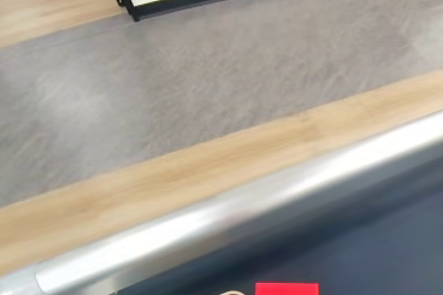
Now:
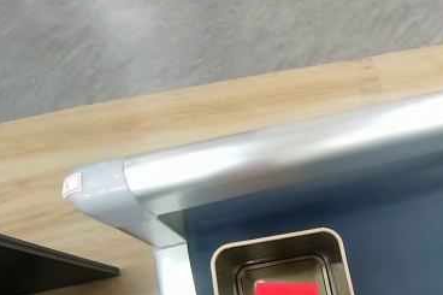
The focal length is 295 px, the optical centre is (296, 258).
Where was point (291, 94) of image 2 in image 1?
[240, 153]
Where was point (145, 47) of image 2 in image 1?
[95, 132]
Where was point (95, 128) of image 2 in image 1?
[52, 214]
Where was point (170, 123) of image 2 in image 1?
[127, 197]
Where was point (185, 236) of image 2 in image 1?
out of view
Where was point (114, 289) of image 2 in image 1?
out of view
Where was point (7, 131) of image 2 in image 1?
out of view
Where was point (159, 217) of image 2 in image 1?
out of view
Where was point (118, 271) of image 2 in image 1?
out of view
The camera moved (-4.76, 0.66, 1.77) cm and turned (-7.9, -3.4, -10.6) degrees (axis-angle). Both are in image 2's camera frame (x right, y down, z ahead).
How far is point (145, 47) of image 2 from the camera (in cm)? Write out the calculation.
Same point in image 1: (95, 132)
Lens distortion: small
With the camera's turn undone = (95, 132) rotated by (7.9, 3.4, 10.6) degrees = (136, 51)
Shift in x = 136 - 145 = -9 px, too small to triangulate
Depth: about 131.7 cm
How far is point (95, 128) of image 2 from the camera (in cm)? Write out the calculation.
Same point in image 1: (52, 214)
Lens distortion: small
With the camera's turn undone = (52, 214) rotated by (7.9, 3.4, 10.6) degrees = (87, 132)
Shift in x = 87 - 95 = -8 px, too small to triangulate
Depth: about 121.8 cm
